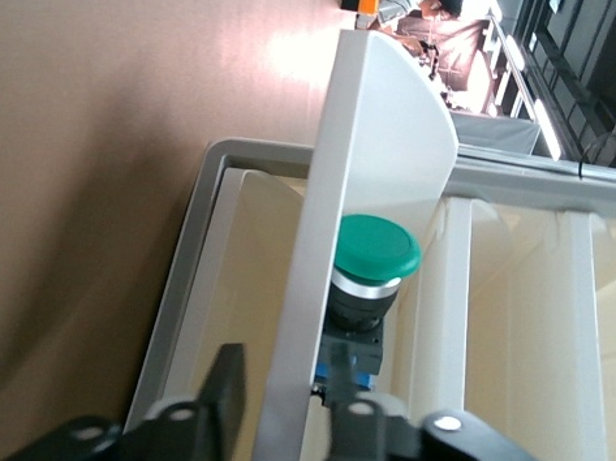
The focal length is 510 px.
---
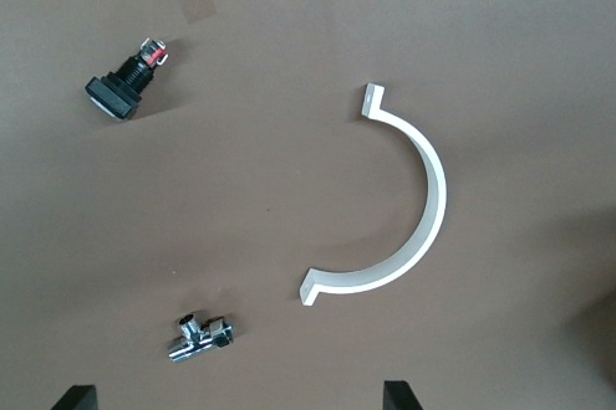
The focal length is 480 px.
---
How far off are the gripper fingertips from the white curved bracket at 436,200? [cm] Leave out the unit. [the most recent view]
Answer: 28.9
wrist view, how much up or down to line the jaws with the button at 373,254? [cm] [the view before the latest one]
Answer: 3.4 up
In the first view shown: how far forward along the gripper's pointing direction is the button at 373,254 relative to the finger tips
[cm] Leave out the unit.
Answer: 2.0
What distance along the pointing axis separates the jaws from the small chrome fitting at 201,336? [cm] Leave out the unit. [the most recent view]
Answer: 26.2
